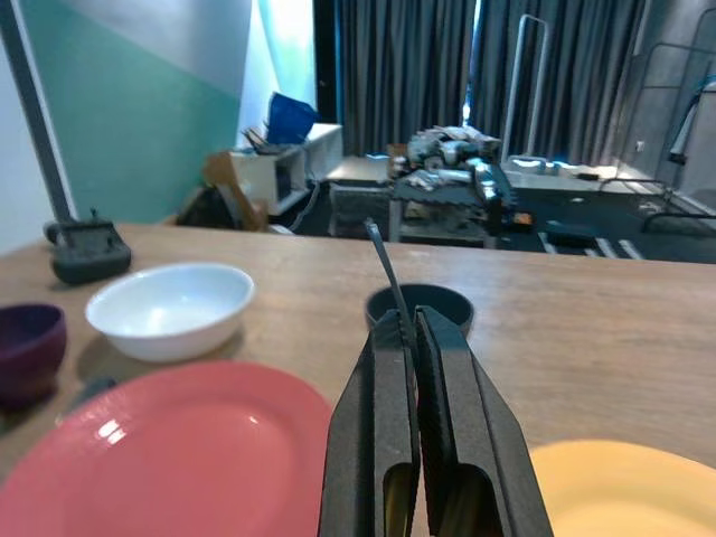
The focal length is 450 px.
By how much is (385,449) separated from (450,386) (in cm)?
1.6

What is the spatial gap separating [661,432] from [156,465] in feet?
1.17

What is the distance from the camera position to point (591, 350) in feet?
1.41

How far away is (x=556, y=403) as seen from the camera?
36.1cm

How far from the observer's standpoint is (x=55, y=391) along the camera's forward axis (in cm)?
37.4

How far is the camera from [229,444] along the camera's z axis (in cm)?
31.4

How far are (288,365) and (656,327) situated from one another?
14.87 inches

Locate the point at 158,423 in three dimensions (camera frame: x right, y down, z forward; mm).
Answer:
(-147, 119, 330)

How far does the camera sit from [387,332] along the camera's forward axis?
0.09 m

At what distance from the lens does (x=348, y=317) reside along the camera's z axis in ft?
1.61

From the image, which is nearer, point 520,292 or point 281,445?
point 281,445

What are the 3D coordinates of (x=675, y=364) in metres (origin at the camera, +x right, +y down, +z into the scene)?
(0.286, 0.093, 0.407)

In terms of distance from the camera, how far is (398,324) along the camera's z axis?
92 millimetres

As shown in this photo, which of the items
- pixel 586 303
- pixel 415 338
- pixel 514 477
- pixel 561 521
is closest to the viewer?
pixel 514 477

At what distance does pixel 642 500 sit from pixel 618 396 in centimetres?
11.6

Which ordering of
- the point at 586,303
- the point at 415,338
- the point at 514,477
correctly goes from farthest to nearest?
the point at 586,303 > the point at 415,338 > the point at 514,477

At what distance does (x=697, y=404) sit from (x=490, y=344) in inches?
6.53

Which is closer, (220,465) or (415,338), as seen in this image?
(415,338)

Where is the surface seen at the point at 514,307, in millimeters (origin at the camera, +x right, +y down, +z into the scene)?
(176, 52, 513)

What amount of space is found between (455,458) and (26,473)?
1.068ft

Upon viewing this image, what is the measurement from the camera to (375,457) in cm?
6.4

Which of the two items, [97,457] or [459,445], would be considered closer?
[459,445]

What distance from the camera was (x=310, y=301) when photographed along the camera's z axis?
1.718 ft
